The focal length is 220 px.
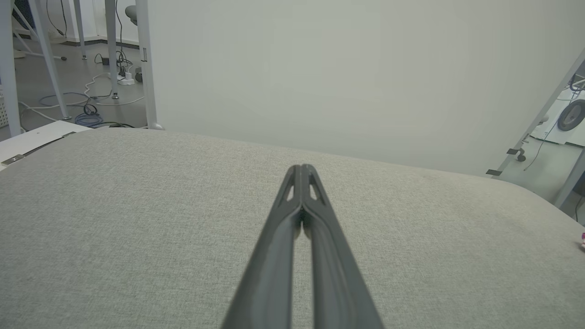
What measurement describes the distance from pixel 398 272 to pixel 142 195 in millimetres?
311

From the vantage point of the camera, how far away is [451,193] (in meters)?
0.419

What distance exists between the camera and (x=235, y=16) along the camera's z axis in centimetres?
53.9

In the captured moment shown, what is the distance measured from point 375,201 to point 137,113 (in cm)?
141.1

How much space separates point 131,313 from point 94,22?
10.330ft

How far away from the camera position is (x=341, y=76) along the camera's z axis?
0.618 metres

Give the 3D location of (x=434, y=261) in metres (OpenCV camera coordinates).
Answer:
(0.173, 0.127, 0.264)

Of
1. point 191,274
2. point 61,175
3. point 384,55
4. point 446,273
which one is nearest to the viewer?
point 191,274

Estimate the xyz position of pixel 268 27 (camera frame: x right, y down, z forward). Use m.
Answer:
(-0.058, -0.322, 0.552)

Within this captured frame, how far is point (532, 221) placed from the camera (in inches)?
15.46

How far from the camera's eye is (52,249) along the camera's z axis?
194 mm

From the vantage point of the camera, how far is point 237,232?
0.248 meters

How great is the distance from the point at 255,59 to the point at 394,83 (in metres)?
0.391

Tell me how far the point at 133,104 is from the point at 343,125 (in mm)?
1323

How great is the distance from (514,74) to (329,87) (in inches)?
21.50

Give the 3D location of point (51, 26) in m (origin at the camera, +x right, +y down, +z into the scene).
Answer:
(-2.310, -1.253, 2.001)

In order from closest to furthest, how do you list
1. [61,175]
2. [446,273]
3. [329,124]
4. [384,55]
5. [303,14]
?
[446,273] → [61,175] → [303,14] → [384,55] → [329,124]

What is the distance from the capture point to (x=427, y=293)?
0.744 ft

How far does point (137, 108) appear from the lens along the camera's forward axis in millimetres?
1307

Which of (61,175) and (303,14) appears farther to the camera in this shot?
(303,14)

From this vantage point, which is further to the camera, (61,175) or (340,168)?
(340,168)

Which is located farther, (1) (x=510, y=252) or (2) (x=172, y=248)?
(1) (x=510, y=252)

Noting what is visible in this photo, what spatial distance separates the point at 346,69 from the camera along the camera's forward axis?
60.8cm
